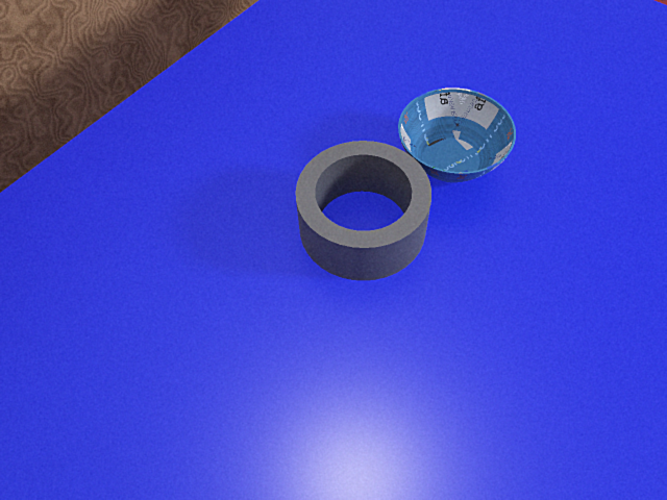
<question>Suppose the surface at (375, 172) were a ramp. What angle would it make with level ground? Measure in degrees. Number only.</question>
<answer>90</answer>
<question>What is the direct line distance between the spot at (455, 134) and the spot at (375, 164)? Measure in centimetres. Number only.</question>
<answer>10.4</answer>
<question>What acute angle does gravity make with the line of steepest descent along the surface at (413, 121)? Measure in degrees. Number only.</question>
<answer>28</answer>
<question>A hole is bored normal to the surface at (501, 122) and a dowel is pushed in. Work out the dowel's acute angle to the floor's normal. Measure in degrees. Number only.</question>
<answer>68</answer>
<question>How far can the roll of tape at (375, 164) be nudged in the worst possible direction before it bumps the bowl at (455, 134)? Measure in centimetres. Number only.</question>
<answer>0.5</answer>
